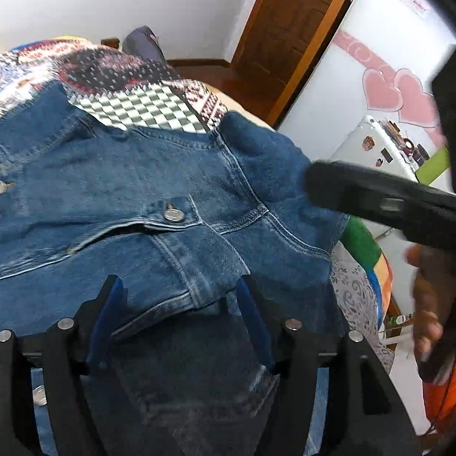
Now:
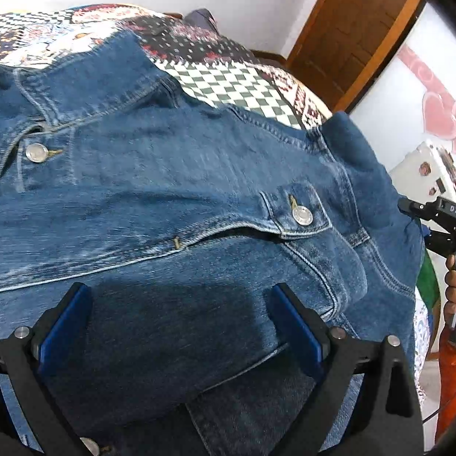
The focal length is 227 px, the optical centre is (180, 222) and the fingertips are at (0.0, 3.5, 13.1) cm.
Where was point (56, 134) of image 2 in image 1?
[10, 171]
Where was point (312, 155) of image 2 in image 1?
[211, 152]
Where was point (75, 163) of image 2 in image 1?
[23, 191]
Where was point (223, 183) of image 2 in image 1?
[131, 190]
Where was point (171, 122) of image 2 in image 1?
[88, 150]
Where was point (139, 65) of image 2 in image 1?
[63, 109]
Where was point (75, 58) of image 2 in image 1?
[17, 110]
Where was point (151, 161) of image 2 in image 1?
[75, 182]
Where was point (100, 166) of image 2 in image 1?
[40, 191]
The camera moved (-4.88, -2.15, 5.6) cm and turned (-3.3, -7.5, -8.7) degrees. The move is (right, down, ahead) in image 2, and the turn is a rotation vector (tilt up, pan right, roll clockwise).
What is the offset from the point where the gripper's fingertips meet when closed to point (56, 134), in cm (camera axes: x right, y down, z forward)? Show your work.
In image 1: (10, 171)
Lens distortion: too large to triangulate
Estimated depth ≈ 14.7 cm
Right of the camera ≈ -9.6 cm
Down from the camera ≈ -6.8 cm
From the fingertips = (right, down, depth) - fingertips = (-9.6, -6.8, 14.7) - (0.0, 3.5, 13.1) = (-9.6, -10.3, 1.6) cm
Between the fingers? no
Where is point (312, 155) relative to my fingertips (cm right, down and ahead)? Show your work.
In image 1: (211, 152)
Lens distortion: too large to triangulate
Estimated depth ≈ 19.5 cm
Right of the camera ≈ 13.5 cm
Down from the camera ≈ -6.8 cm
From the fingertips = (right, down, depth) - fingertips = (13.5, -6.8, 19.5) - (0.0, 3.5, 13.1) = (13.5, -10.3, 6.4) cm
Between the fingers? no
